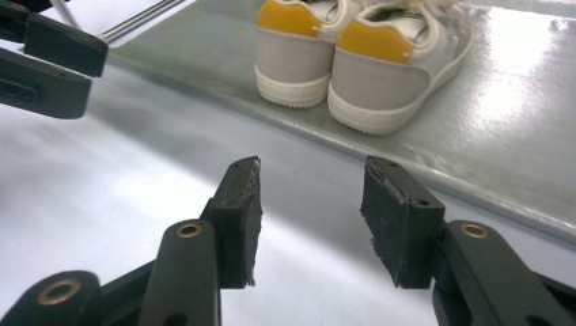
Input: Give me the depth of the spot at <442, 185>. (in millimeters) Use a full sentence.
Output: From the lens, the spot at <442, 185> is about 173 mm away.
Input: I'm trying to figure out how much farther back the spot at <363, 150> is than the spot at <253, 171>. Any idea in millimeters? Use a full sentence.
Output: Along the optical axis, the spot at <363, 150> is offset behind the spot at <253, 171> by 101 mm.
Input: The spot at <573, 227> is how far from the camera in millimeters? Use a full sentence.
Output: The camera sees the spot at <573, 227> at a depth of 149 mm.
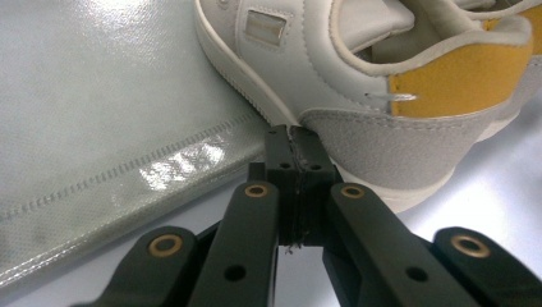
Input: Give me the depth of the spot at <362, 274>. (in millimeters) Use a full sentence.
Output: From the lens, the spot at <362, 274> is about 56 mm away.
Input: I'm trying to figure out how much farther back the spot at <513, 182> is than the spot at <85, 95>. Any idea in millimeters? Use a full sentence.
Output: Along the optical axis, the spot at <513, 182> is offset behind the spot at <85, 95> by 34 mm.
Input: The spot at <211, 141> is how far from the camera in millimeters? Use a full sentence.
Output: The camera sees the spot at <211, 141> at a depth of 131 mm.
